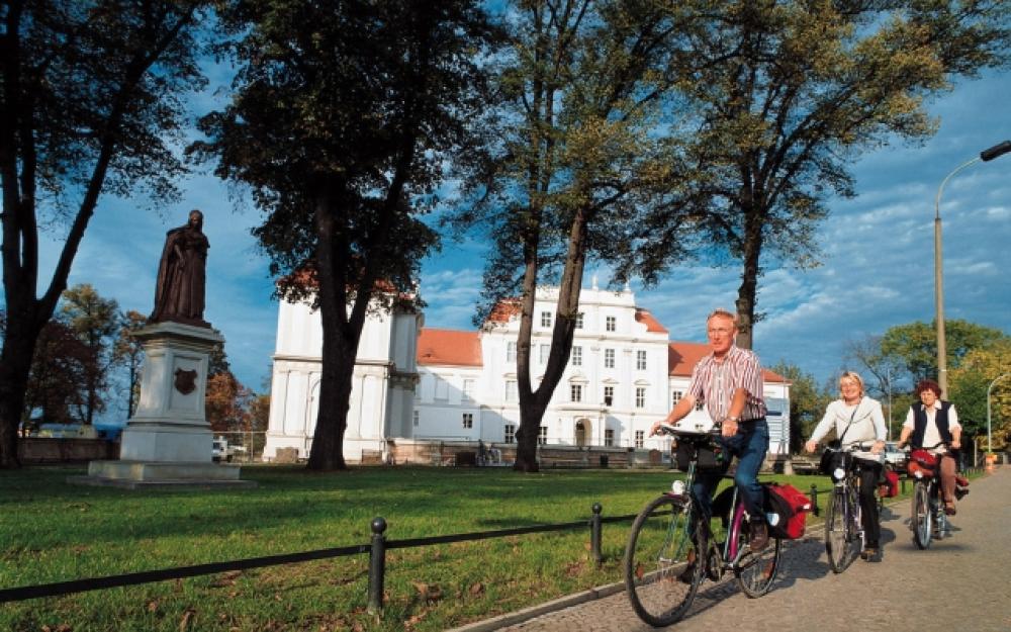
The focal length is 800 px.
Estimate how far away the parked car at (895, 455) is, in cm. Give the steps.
Edge pixels: (895, 442), (895, 471)
True size ≈ 34.9 cm
Apparent size = 471 - 442 = 29 px
Distance = focal length × true size / apparent size = 800 × 34.9 / 29 = 962.8 cm
